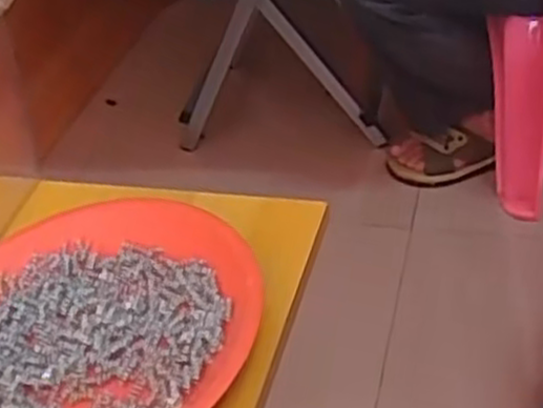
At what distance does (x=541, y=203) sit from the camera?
1.168 m

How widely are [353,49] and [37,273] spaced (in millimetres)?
846

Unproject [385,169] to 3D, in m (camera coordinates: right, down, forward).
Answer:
(0.194, -0.058, 1.319)

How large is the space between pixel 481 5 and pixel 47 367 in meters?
0.728

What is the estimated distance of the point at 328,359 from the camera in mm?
1127

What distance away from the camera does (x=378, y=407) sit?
42.80 inches

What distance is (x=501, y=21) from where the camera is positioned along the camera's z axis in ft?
3.353

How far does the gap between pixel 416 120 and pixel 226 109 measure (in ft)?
1.740

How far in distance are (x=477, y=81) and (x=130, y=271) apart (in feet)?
2.655

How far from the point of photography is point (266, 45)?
1.588 meters

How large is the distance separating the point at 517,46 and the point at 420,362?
0.462 m

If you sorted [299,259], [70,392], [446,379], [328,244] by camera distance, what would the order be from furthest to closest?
[328,244]
[446,379]
[299,259]
[70,392]

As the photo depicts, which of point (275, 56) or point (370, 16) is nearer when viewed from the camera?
point (370, 16)

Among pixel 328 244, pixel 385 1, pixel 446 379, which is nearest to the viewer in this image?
pixel 385 1

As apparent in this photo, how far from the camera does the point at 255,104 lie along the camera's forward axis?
1692 millimetres

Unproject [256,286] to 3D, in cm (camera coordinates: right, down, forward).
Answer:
(-0.7, 4.6, 46.1)

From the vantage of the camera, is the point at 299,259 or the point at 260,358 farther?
the point at 299,259

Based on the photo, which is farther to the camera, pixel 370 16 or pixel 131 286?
pixel 370 16

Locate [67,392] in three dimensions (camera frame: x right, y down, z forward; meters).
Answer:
(-0.108, 0.100, 0.455)

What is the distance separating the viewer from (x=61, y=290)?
507 mm

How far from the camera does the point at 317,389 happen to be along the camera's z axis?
110.8cm

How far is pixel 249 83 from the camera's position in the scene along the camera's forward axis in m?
1.655
